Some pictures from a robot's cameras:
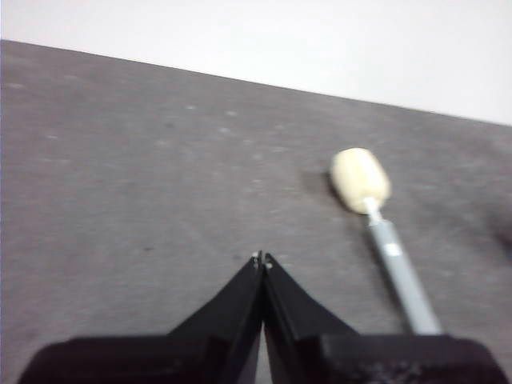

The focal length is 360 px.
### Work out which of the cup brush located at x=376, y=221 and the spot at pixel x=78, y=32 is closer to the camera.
The cup brush located at x=376, y=221

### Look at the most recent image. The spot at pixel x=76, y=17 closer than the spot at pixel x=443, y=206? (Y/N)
N

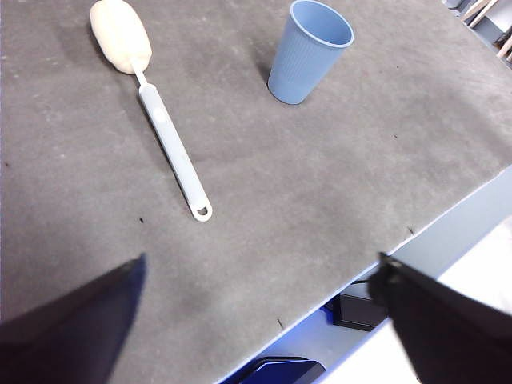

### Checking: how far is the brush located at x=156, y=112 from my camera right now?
Roughly 383mm

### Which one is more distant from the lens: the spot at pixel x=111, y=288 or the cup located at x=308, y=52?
The cup located at x=308, y=52

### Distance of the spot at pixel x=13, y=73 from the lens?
Roughly 366mm

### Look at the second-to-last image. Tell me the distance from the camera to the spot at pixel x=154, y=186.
Roughly 364mm

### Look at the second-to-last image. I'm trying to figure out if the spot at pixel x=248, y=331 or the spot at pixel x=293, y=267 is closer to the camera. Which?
The spot at pixel x=248, y=331

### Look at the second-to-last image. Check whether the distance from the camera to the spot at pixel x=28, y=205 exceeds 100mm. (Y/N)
Y

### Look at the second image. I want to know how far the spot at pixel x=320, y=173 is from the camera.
Roughly 447mm

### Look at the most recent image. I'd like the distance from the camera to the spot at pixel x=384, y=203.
Roughly 459mm

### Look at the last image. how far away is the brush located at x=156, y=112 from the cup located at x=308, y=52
Roughly 187mm

